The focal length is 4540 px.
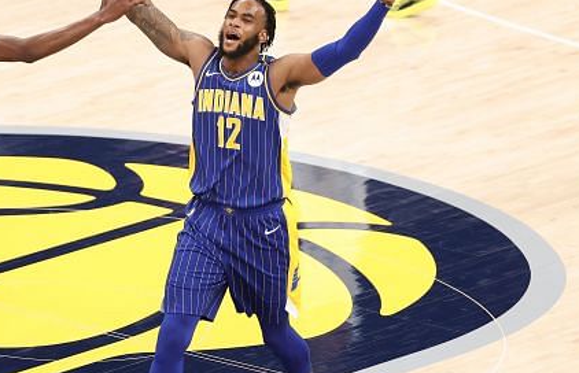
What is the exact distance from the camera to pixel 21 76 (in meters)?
27.7

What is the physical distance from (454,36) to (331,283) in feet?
25.2

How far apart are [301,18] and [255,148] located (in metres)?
12.8

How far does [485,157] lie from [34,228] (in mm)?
3057

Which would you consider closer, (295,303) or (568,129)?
(295,303)

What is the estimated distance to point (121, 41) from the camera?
28941 mm

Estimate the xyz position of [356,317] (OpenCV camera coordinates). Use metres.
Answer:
(0.30, 0.60, 20.63)

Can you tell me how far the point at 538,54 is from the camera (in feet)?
92.5

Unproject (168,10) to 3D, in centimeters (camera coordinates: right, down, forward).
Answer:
(-80, -116, 2991)

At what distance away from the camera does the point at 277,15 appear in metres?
29.8

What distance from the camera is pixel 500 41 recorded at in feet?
94.1

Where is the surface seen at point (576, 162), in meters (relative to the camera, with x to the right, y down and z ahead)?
(1.55, -0.13, 24.57)

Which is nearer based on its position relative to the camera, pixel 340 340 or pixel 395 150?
pixel 340 340

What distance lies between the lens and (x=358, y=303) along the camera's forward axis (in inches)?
825

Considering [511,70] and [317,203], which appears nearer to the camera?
[317,203]

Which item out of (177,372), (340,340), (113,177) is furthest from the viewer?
(113,177)

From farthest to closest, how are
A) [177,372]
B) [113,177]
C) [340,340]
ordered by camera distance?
[113,177] → [340,340] → [177,372]

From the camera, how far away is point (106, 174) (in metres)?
24.2

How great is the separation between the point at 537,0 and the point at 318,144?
5.17 m

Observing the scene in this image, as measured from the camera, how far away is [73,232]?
22.7 metres

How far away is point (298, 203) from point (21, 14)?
671cm

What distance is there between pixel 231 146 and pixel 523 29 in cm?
1227

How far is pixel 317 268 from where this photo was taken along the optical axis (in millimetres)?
21832
